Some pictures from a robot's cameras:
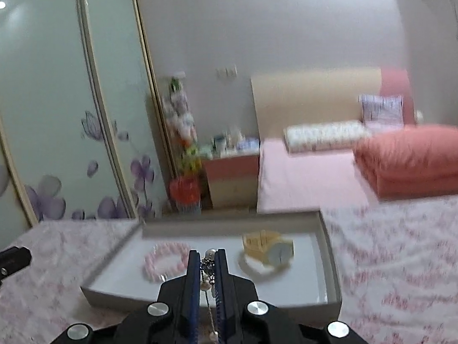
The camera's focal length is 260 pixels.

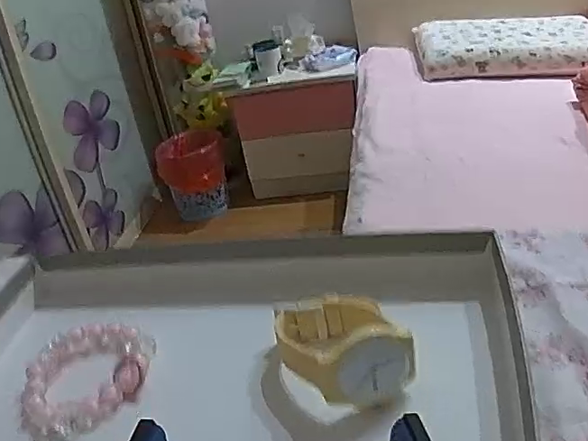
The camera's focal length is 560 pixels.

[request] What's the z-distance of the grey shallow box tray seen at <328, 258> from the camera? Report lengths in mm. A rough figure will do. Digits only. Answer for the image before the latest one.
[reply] 306
